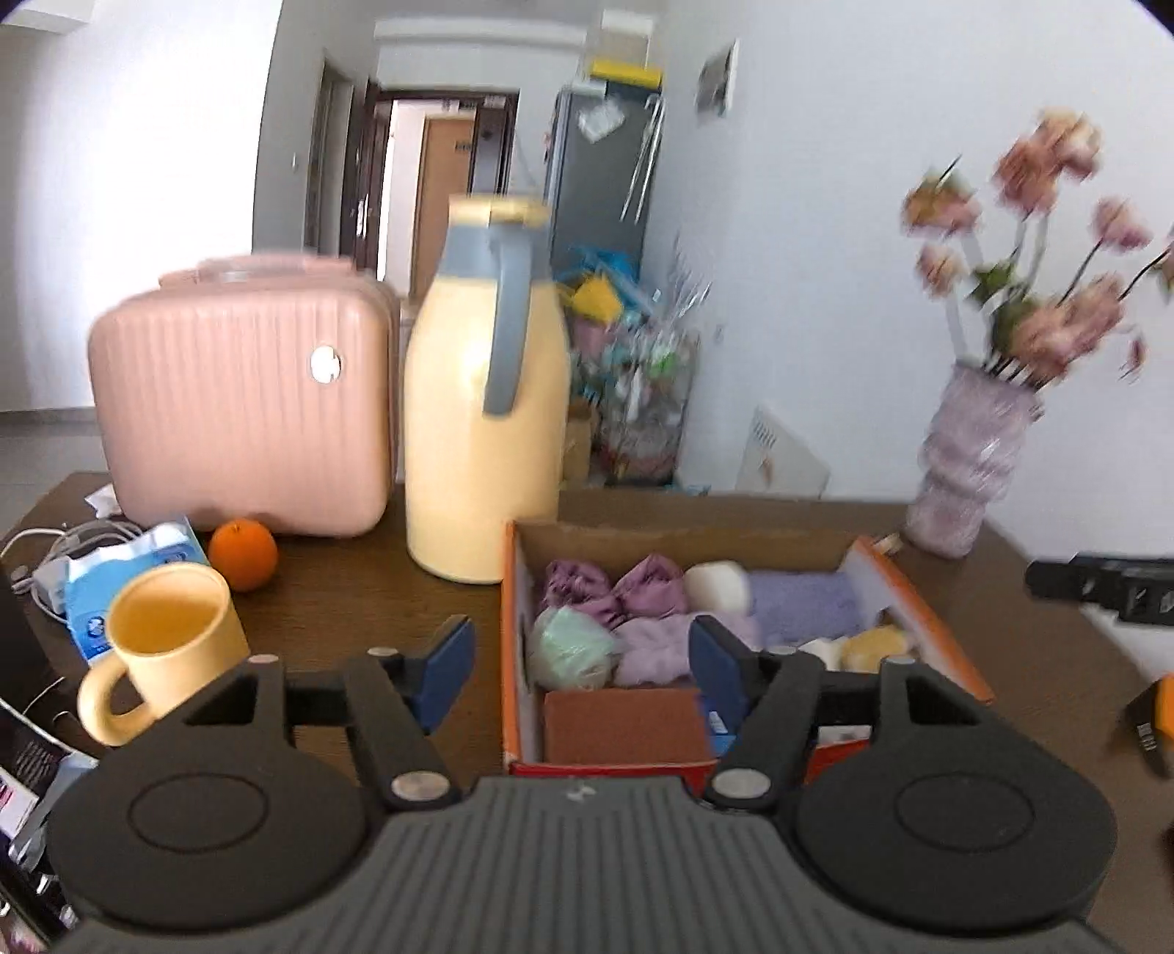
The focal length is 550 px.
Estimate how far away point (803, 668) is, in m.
0.092
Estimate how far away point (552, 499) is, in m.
0.465
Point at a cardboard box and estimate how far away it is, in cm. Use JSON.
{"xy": [516, 623], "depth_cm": 33.9}
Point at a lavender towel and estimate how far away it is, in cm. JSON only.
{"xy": [803, 606], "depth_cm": 42.2}
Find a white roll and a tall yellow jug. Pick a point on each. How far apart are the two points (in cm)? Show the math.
White roll: pixel (719, 586), depth ≈ 40.7 cm
Tall yellow jug: pixel (477, 412), depth ≈ 38.6 cm
Difference across the image ≈ 22.1 cm
Depth difference = 40.7 - 38.6 = 2.1 cm
Distance = √(difference across the image² + depth difference²) = √(22.1² + 2.1²) = 22.2 cm
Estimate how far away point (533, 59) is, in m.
3.311
